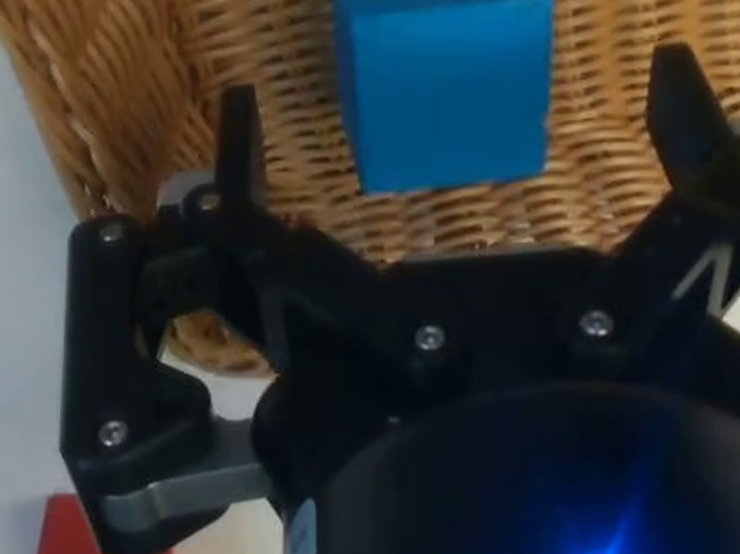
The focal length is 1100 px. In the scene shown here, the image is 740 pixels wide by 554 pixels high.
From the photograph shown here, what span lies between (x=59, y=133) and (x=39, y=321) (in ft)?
0.421

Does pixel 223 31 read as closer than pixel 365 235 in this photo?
Yes

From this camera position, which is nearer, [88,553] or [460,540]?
[460,540]

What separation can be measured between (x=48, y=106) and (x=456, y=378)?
0.170 m

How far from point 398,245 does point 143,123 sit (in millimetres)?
88

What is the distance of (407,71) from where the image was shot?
0.877 ft

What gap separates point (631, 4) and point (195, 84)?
0.421 ft

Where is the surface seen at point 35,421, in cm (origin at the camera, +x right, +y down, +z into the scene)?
(-12.5, 5.4, 41.0)

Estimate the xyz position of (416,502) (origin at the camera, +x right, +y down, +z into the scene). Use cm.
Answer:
(0.5, 2.3, 11.7)

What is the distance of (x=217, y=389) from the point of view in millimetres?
408

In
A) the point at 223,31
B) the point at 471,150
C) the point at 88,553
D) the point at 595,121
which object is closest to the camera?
the point at 471,150

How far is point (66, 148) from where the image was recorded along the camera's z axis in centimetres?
27.6

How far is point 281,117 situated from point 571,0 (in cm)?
9.1

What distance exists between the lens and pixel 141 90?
29.9 centimetres

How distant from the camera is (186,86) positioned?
31.9 cm

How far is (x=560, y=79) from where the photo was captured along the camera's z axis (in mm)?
335

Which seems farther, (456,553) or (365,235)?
(365,235)

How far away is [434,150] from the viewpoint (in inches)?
11.09

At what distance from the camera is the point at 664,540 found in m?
0.109

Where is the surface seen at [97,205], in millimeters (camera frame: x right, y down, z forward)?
(-72, -19, 288)

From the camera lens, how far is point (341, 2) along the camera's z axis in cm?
27.5

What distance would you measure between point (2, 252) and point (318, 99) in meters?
0.121

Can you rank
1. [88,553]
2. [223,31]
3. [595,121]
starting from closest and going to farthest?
[223,31]
[595,121]
[88,553]
